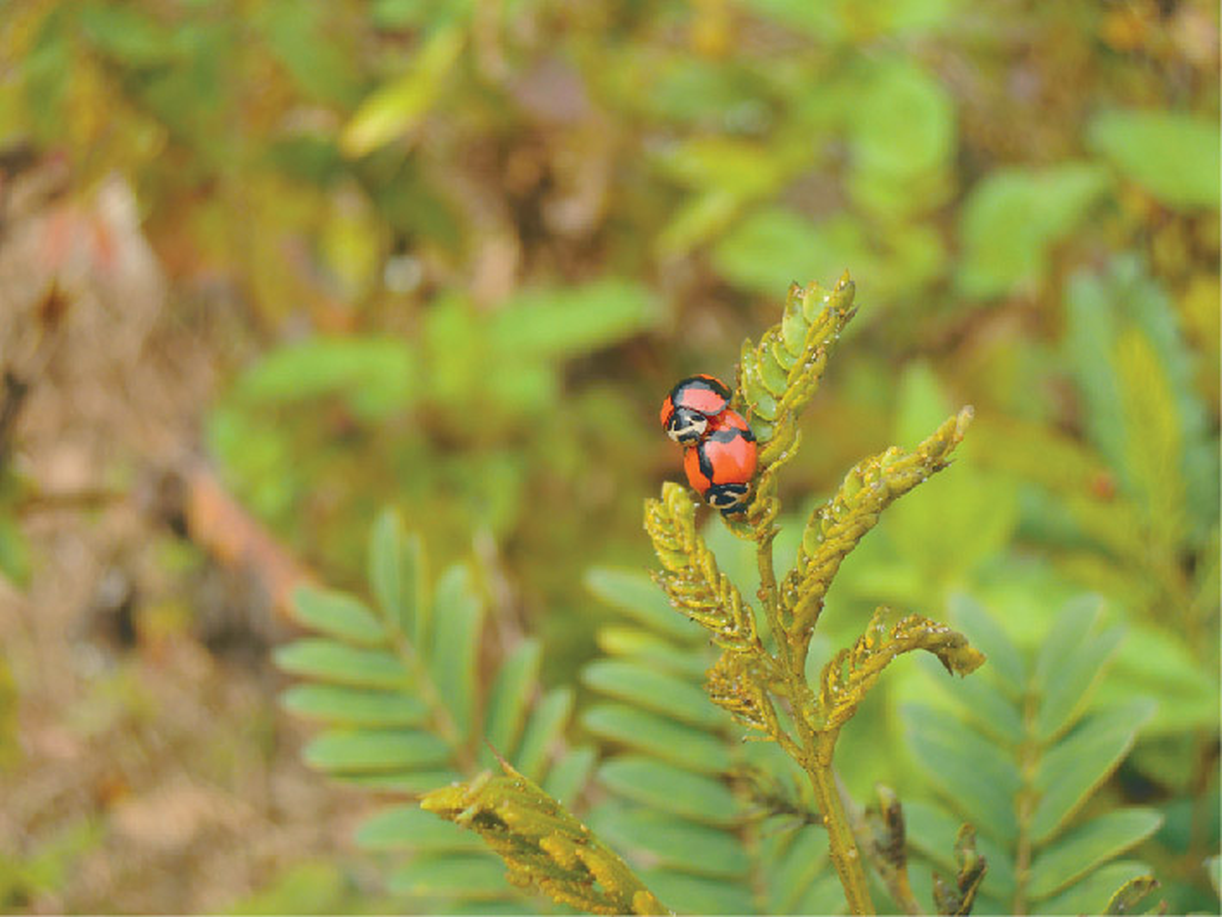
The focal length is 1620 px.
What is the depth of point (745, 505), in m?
0.09
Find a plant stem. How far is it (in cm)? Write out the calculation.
Pixel: (814, 750)
Opposite edges: (759, 543), (862, 912)
Size in the image = √((862 − 759)² + (912 − 543)²) = 383 px
Real size ≈ 2.2 cm
Depth = focal length × real size ÷ size in the image = 1620 × 2.2 ÷ 383 = 9.3 cm
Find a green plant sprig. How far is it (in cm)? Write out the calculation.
Pixel: (543, 843)
Opposite edges: (447, 786), (669, 912)
Size in the image = √((669 − 447)² + (912 − 786)²) = 255 px
Real size ≈ 1.4 cm
Depth = focal length × real size ÷ size in the image = 1620 × 1.4 ÷ 255 = 8.9 cm
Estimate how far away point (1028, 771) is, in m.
0.12
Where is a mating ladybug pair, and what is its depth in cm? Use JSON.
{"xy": [712, 442], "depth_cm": 9.2}
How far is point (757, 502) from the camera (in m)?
0.09
